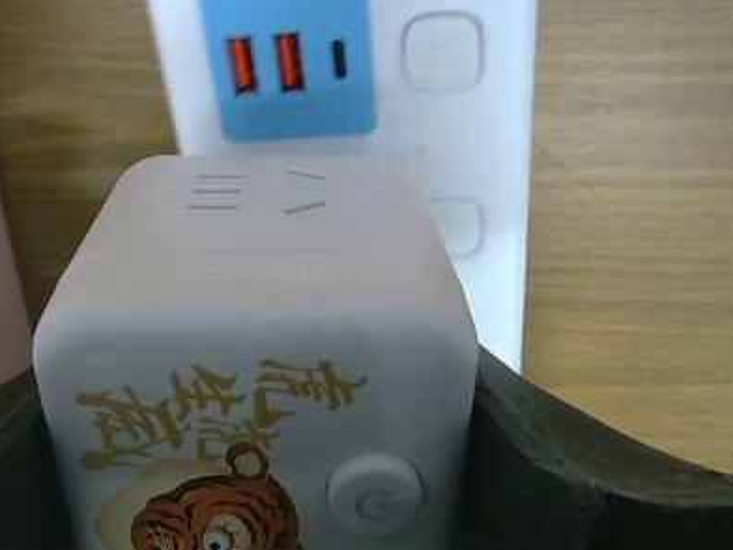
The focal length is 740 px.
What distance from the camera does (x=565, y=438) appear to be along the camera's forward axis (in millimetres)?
87

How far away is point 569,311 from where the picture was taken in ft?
0.718

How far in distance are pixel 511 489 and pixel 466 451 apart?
0.059 feet

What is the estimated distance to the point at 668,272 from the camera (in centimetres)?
20.9

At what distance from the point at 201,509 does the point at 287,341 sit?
0.029 meters

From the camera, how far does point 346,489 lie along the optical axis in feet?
0.321

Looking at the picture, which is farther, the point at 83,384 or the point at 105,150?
the point at 105,150

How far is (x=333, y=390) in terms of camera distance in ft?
0.304

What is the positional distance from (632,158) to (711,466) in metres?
0.121

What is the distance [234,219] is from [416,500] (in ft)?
0.153

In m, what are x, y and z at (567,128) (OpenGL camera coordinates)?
(0.049, 0.036, -0.185)

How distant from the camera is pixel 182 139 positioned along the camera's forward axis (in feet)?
0.522

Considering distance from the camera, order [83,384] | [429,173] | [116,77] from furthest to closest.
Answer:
1. [116,77]
2. [429,173]
3. [83,384]

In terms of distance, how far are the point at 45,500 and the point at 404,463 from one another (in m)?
0.049

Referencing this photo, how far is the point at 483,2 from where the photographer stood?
0.138 metres

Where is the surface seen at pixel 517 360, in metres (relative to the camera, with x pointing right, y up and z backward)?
(0.038, -0.021, -0.193)

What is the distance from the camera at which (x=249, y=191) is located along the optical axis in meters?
0.117

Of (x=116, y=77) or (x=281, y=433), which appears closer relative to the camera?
(x=281, y=433)

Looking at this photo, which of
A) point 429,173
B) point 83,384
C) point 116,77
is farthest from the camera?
point 116,77

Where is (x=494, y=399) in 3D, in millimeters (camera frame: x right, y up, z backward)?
(17, -16, -101)

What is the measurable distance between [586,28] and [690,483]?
0.417 feet

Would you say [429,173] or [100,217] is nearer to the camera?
[100,217]

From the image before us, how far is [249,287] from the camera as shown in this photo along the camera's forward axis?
93mm
